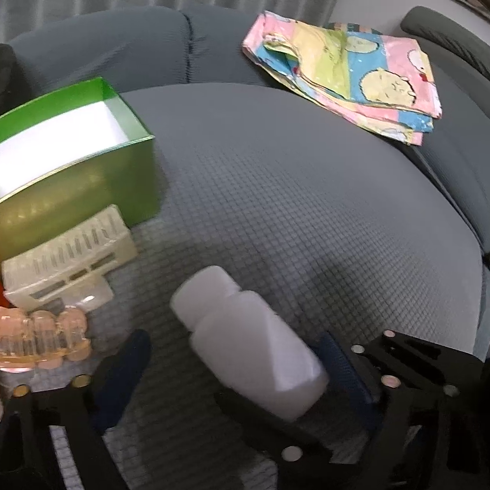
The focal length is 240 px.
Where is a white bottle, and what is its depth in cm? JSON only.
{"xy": [249, 348], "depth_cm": 9.9}
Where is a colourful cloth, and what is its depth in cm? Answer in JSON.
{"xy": [364, 88], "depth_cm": 45.2}
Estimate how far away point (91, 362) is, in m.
0.114
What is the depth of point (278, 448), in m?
0.071
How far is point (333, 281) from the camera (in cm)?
17.7
